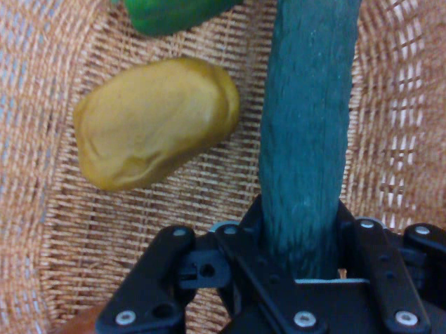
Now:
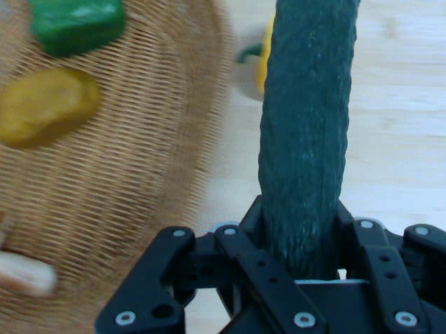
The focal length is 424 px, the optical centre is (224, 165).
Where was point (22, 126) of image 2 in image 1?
[125, 164]
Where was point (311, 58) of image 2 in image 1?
moved
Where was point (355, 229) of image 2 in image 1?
on the gripper
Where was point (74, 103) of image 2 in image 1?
[204, 120]
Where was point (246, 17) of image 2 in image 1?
out of view
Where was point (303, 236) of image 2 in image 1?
moved
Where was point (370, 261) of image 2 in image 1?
on the gripper
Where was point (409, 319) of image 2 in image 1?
on the gripper
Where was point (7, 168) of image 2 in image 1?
[92, 217]
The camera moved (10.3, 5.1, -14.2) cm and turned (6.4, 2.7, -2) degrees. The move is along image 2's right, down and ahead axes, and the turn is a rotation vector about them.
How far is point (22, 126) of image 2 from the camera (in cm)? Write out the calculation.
In image 1: (125, 164)
Lens distortion: small
Corrected for the turn = (125, 164) rotated by (-6.4, -2.7, 2) degrees = (102, 208)
Shift in y = 208 - 126 = 82 px
Pixels from centre = 208 - 165 = 43 px
Depth = (focal length * move down - pixels from centre * move ahead) / shift = (424 * 5.1 - 43 * (-14.2)) / 82 = (2162.4 - (-610.6)) / 82 = 2773 / 82 = 33.8 cm
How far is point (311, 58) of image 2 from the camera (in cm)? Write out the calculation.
In image 1: it moved, so can't triangulate
Depth ~ 16.0 cm
